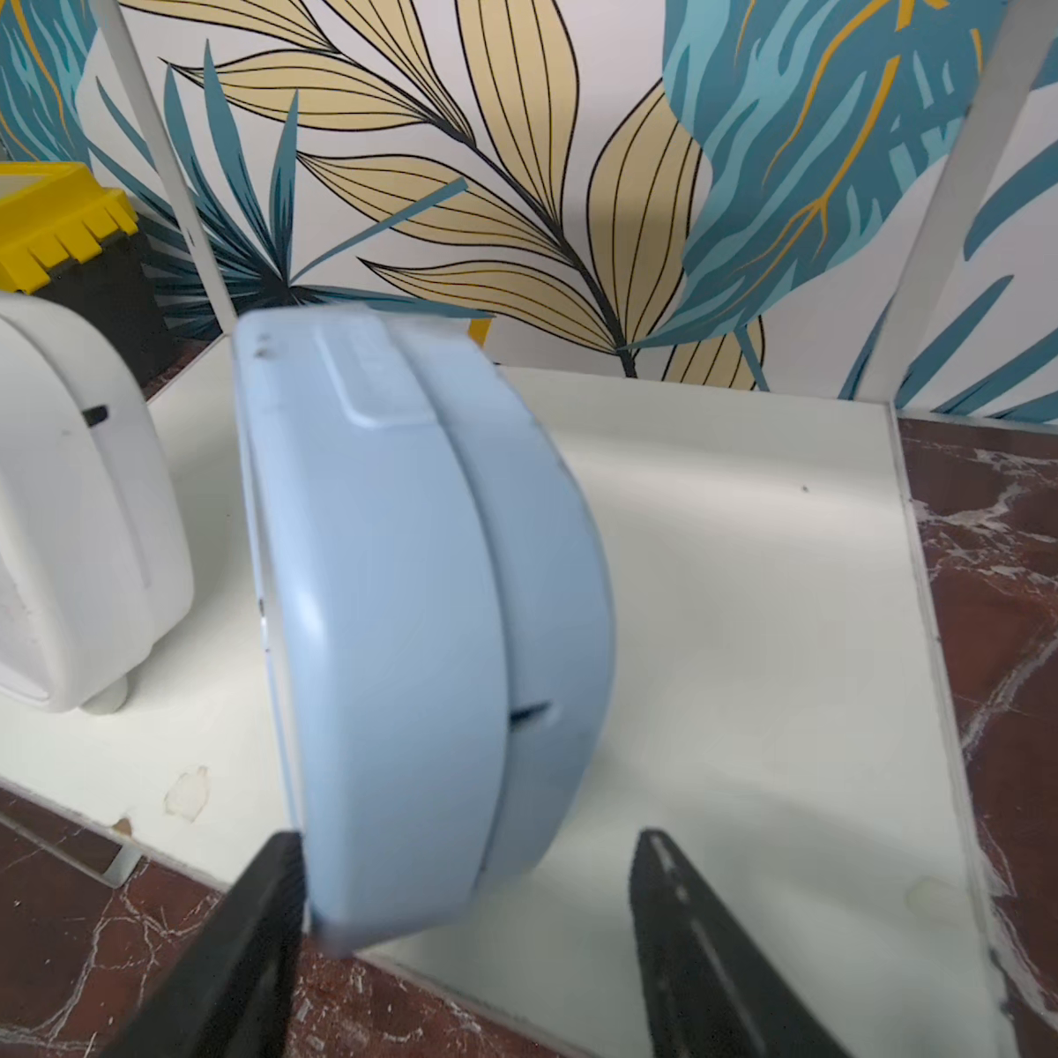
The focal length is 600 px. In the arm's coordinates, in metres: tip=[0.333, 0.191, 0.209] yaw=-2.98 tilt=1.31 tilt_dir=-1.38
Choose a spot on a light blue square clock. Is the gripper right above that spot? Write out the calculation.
Light blue square clock: pixel (420, 596)
Going straight down, the gripper lands at: (467, 860)
Gap right in the image ≈ -0.001 m
Gap up in the image ≈ 0.008 m
Image right, in the arm's axes = (cos(yaw), sin(yaw)) = (cos(-2.98), sin(-2.98)) = (-0.987, -0.161)
Image up, in the arm's axes = (-sin(yaw), cos(yaw)) = (0.161, -0.987)
Move = gap right × image right + gap up × image up = -0.001 × (-0.987, -0.161) + 0.008 × (0.161, -0.987) = (0.002, -0.008) m
Goal = tip + move = (0.333, 0.191) + (0.002, -0.008) = (0.335, 0.183) m
Length of the move = √(0.002² + (-0.008)²) = 0.008 m
Lined up (within 0.02 m)? 0.008 < 0.02, so yes
